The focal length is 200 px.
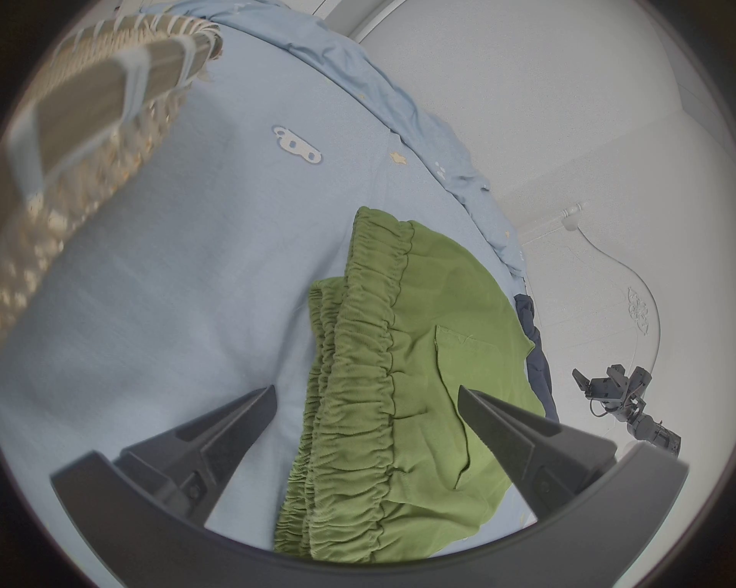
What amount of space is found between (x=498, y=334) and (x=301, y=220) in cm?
24.4

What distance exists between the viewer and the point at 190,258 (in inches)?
2.81

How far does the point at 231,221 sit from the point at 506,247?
29.70 inches

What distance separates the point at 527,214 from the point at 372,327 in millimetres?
1667

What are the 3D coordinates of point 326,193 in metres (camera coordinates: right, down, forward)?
(-0.033, -0.080, 0.145)

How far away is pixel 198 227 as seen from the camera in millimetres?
77

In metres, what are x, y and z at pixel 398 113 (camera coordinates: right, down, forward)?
(0.064, -0.379, 0.322)

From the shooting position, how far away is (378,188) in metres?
0.201

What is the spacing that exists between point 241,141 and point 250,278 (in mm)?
109

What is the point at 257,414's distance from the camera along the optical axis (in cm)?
6.7

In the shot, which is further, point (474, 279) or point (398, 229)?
point (474, 279)

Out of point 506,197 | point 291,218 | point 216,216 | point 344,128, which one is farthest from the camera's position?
point 506,197

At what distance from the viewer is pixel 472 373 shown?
0.515ft

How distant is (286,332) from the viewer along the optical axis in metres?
0.093

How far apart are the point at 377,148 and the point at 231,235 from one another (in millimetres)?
250

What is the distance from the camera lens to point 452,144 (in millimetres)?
474

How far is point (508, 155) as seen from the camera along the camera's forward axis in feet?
3.418

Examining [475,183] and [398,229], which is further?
[475,183]

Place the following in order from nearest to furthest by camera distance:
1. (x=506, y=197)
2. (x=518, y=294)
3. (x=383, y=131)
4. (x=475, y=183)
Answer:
(x=383, y=131) → (x=475, y=183) → (x=518, y=294) → (x=506, y=197)

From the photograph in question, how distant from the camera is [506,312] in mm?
228

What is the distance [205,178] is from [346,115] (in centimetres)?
25.1

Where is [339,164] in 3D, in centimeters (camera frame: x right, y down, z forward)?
(-2.8, -12.6, 17.0)
